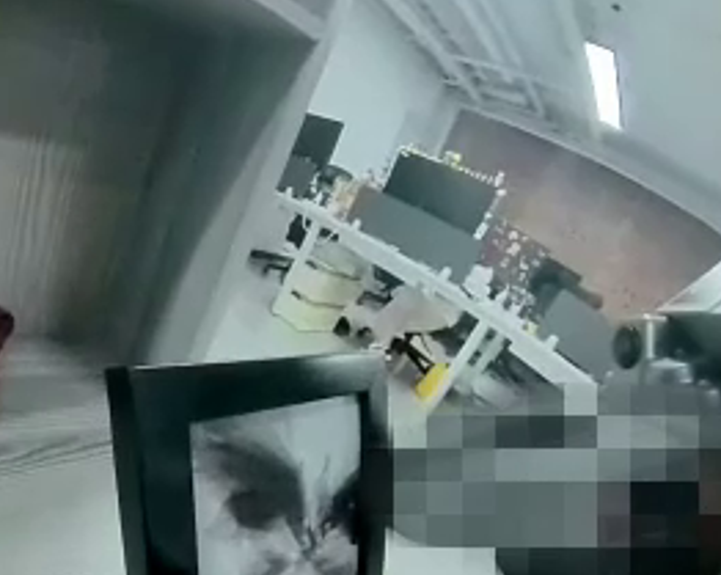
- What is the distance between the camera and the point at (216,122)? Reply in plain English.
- 27.4 centimetres, roughly.
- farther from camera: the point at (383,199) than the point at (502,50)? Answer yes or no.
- no
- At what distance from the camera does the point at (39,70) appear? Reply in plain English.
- 21.5 centimetres or so.
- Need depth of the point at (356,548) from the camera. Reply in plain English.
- Around 14.0 centimetres.
